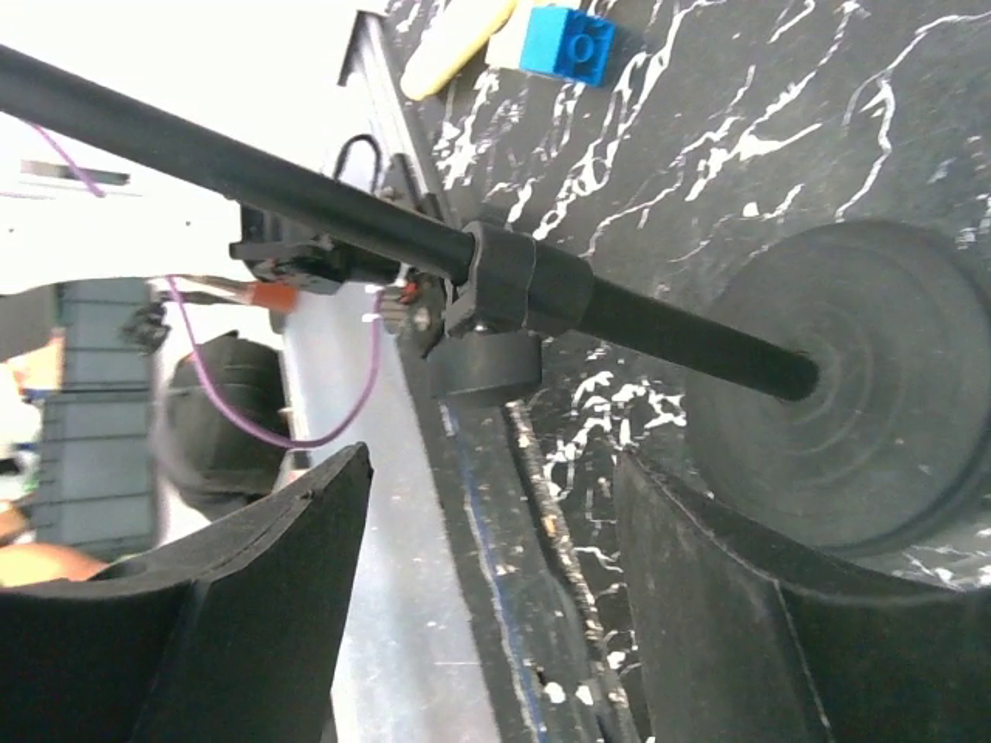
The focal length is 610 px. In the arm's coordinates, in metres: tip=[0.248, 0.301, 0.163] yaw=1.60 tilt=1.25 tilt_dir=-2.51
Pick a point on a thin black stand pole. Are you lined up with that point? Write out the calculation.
Thin black stand pole: pixel (47, 96)
Spot straight below the gripper: (781, 441)
Offset right in the picture ≈ 0.001 m
Offset up in the picture ≈ 0.067 m
Picture right, in the arm's axes = (cos(yaw), sin(yaw)) = (cos(1.60), sin(1.60)) = (-0.029, 1.000)
Picture up, in the arm's axes = (-sin(yaw), cos(yaw)) = (-1.000, -0.029)
Move = offset right * picture right + offset up * picture up = 0.001 * (-0.029, 1.000) + 0.067 * (-1.000, -0.029) = (-0.067, -0.001) m
New position = tip + move = (0.248, 0.301) + (-0.067, -0.001) = (0.181, 0.300) m
Length of the move = sqrt((-0.067)^2 + (-0.001)^2) = 0.067 m
Lined up (within 0.02 m)? 0.067 >= 0.02, so no
